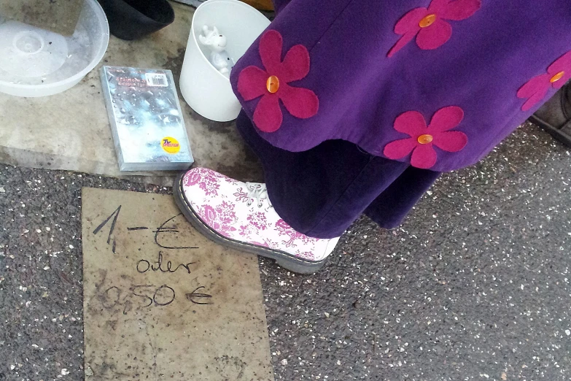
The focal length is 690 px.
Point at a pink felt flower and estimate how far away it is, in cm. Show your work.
Position in the image: (278, 83)
Opposite edges: (276, 31), (278, 128)
Span in the image = √((278 − 276)² + (128 − 31)²) = 97 px
Real span ≈ 11.6 cm
Depth = focal length × real span / span in the image = 690 × 11.6 / 97 = 82.5 cm
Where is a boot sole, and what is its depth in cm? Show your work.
Position in the image: (240, 245)
Opposite edges: (174, 200), (311, 273)
Span in the image = √((311 − 174)² + (273 − 200)²) = 155 px
Real span ≈ 26.0 cm
Depth = focal length × real span / span in the image = 690 × 26.0 / 155 = 115.7 cm
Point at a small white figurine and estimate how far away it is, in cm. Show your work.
Position in the image: (216, 49)
Opposite edges: (205, 25), (229, 76)
Span in the image = √((229 − 205)² + (76 − 25)²) = 56 px
Real span ≈ 10.0 cm
Depth = focal length × real span / span in the image = 690 × 10.0 / 56 = 123.2 cm
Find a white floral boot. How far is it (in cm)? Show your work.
Position in the image: (246, 220)
Opposite edges: (176, 181), (323, 263)
Span in the image = √((323 − 176)² + (263 − 181)²) = 168 px
Real span ≈ 27.9 cm
Depth = focal length × real span / span in the image = 690 × 27.9 / 168 = 114.6 cm
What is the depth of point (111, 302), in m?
1.04
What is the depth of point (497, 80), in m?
0.82
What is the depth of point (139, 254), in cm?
109.5
